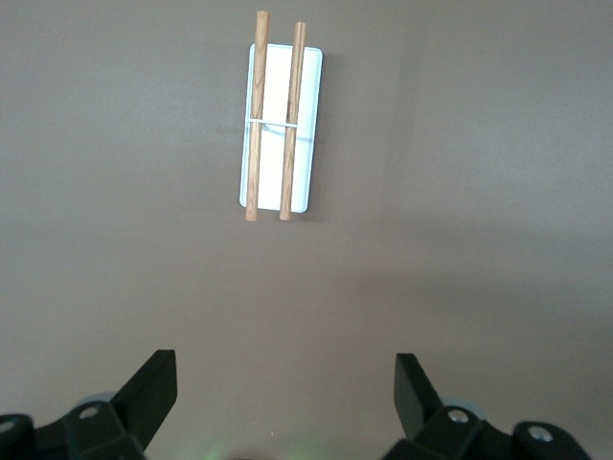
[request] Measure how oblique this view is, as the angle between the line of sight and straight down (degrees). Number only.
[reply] 10
